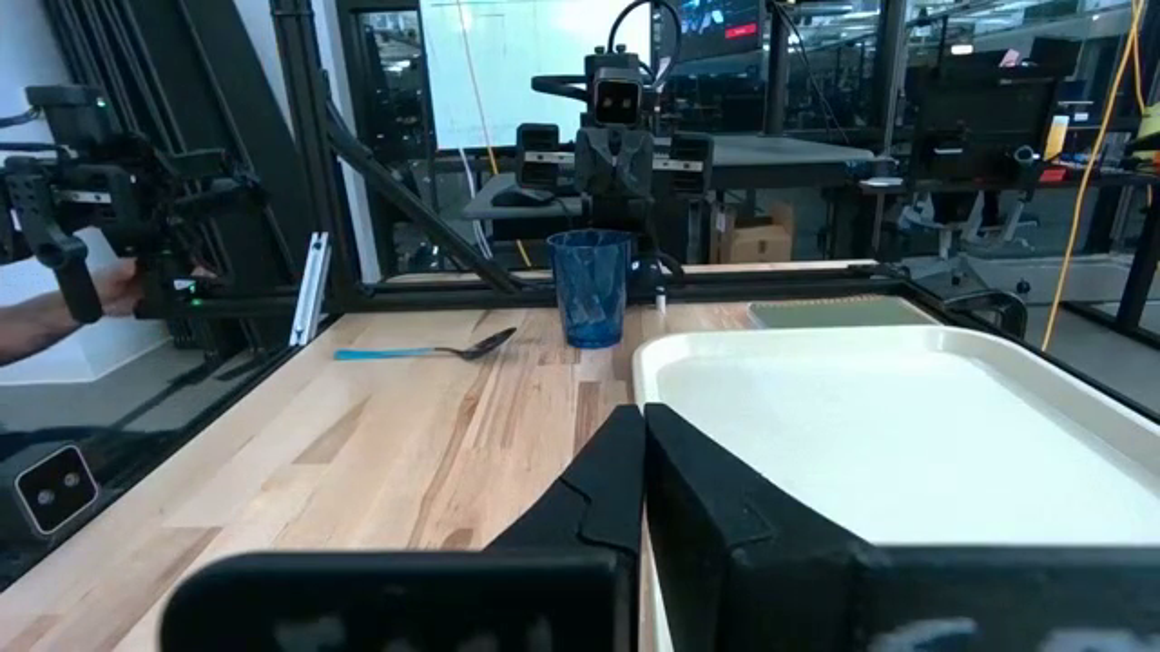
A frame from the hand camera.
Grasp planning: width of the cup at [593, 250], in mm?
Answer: Somewhere near 72 mm.
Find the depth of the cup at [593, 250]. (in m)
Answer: Somewhere near 0.581 m.
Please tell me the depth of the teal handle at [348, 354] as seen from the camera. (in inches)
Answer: That's 24.8 in.
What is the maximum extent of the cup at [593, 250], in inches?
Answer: It's 5.3 in long.
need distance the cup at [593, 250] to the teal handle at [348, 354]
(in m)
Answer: The distance is about 0.286 m.
